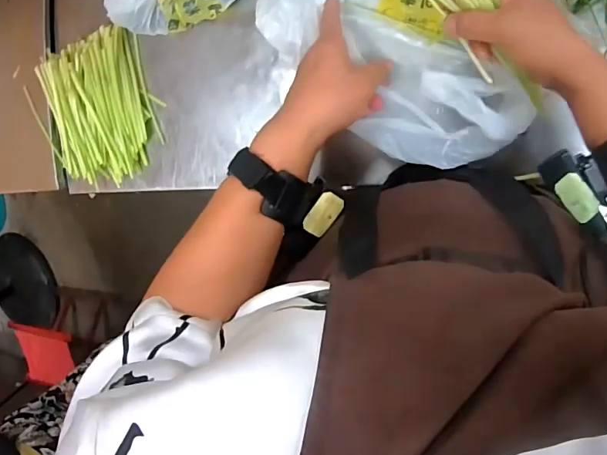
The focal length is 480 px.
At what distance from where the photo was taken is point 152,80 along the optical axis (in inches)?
19.70

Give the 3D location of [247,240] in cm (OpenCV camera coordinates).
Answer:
(-4.0, 1.0, 34.1)

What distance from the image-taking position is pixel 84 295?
64.72 inches

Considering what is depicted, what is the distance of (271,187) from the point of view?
13.61 inches

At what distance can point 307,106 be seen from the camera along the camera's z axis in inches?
13.81

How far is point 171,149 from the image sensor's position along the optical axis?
517 millimetres

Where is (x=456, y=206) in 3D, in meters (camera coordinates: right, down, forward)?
(0.119, -0.016, 0.356)

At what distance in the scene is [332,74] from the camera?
1.155 ft

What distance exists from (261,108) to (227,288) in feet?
0.72

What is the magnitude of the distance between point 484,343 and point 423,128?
0.915 ft

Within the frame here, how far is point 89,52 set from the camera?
1.569ft

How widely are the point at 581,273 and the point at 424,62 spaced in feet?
0.77

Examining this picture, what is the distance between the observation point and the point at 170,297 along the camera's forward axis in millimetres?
338

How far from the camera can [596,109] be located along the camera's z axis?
0.28m

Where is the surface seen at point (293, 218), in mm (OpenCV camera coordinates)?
(-8, -7, 373)
